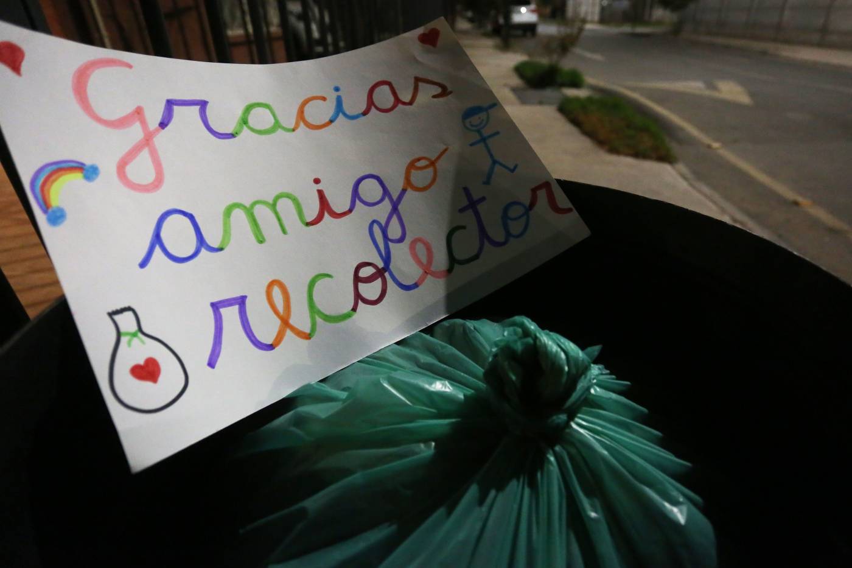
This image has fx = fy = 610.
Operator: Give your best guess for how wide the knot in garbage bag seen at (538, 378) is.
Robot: 7.8 centimetres.
